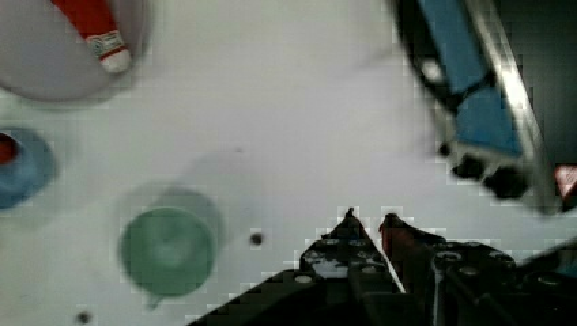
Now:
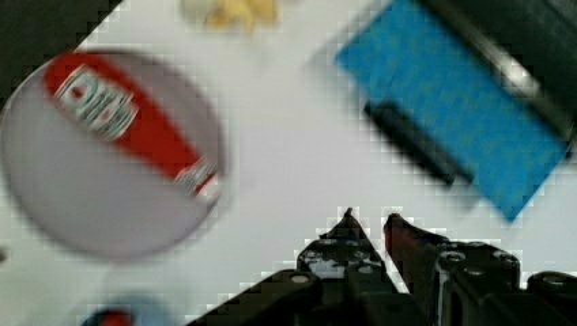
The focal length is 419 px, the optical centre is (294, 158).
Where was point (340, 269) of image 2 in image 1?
on the gripper
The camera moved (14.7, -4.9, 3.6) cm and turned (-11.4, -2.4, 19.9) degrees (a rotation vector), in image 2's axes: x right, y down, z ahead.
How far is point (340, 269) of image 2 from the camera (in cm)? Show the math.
Same point in image 1: it moves with the camera, so can't triangulate
Estimated depth ~ 11.3 cm
